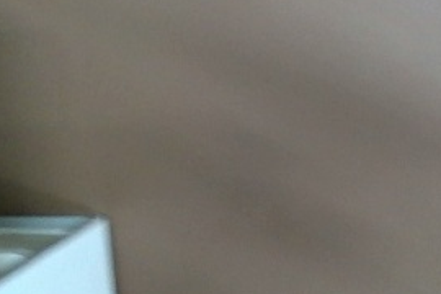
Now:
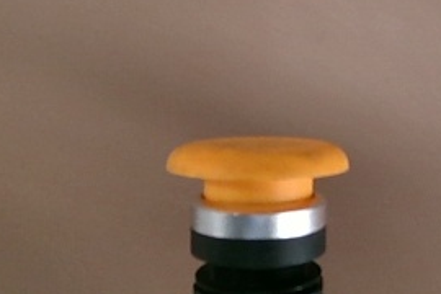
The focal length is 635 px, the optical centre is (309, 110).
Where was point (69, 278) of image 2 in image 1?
[281, 171]
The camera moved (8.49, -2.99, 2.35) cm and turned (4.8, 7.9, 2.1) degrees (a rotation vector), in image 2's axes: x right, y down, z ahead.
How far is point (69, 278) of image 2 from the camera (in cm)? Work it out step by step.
Match in image 1: (281, 171)
Lens distortion: small
With the camera's turn undone = (281, 171) rotated by (-4.8, -7.9, -2.1) degrees = (195, 229)
Shift in x = 195 - 69 = 126 px
Pixels from centre = 195 - 309 = -114 px
Depth = (focal length * move right - pixels from centre * move ahead) / shift = (635 * 8.49 - (-114) * 2.35) / 126 = (5391.15 - (-267.9)) / 126 = 5659.05 / 126 = 44.9 cm
